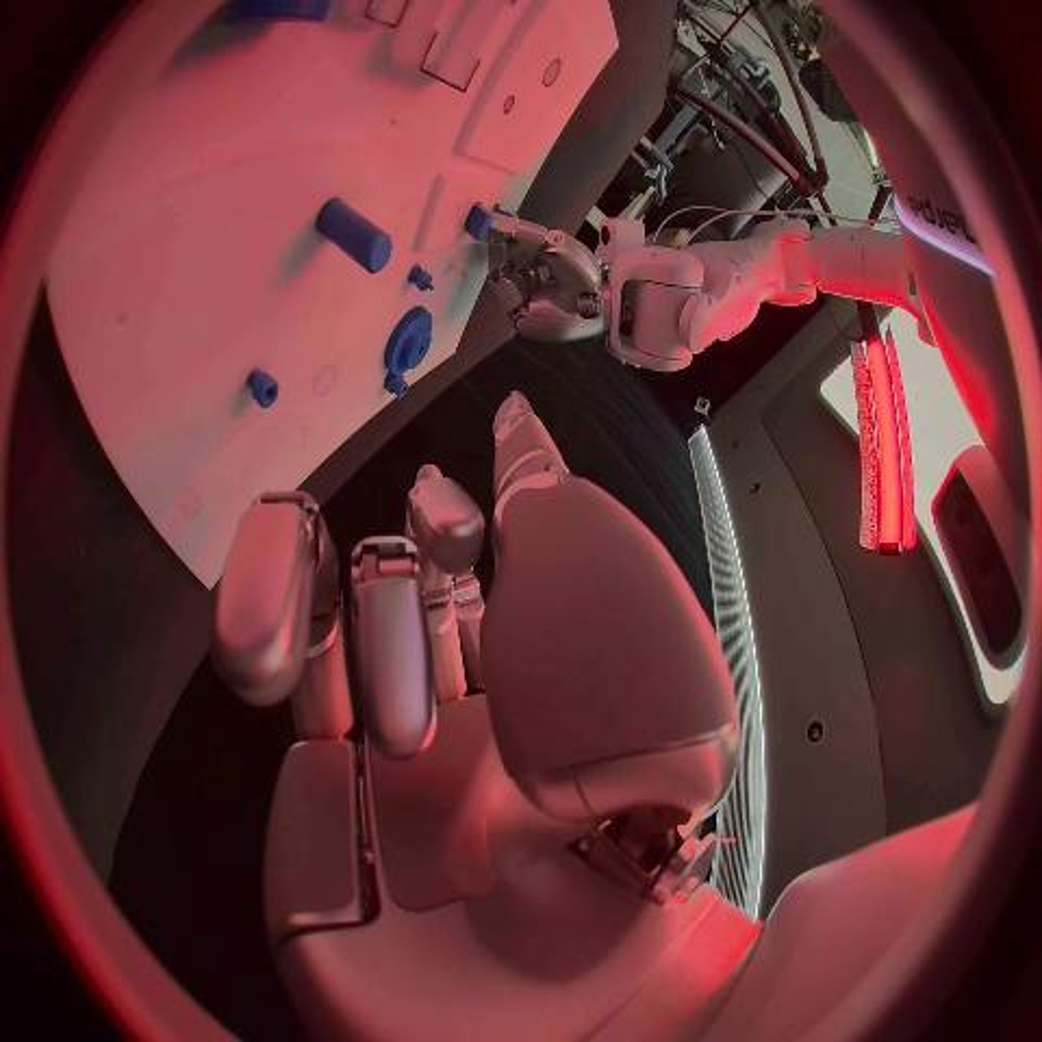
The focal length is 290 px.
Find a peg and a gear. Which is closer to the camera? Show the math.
Peg: at (352, 231), depth ~ 9.1 cm
Gear: at (409, 339), depth ~ 24.5 cm
Comparison: 9.1 < 24.5
Closer: peg
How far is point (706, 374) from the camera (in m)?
2.37
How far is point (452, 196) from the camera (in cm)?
16.1
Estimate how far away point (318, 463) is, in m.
0.24
